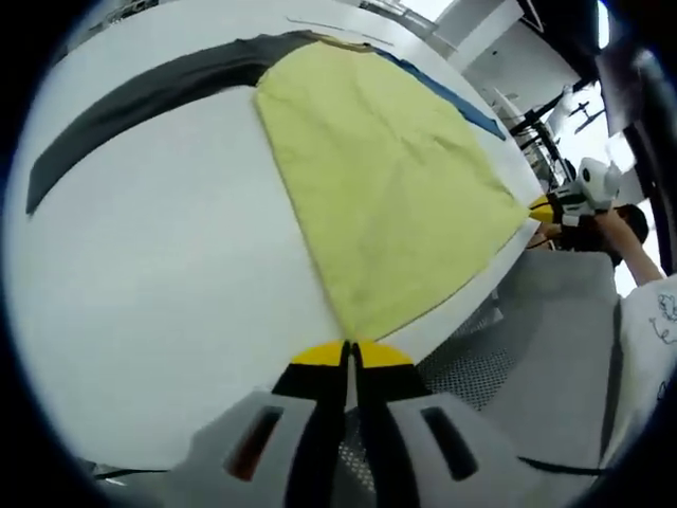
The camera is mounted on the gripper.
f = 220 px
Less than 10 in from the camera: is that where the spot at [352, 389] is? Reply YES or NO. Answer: YES
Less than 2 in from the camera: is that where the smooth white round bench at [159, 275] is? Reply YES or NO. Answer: NO
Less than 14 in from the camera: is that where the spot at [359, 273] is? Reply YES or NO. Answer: YES
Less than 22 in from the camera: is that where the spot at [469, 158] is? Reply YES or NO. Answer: YES
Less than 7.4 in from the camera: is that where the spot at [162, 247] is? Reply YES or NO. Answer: YES
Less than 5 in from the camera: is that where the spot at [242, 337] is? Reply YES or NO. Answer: YES
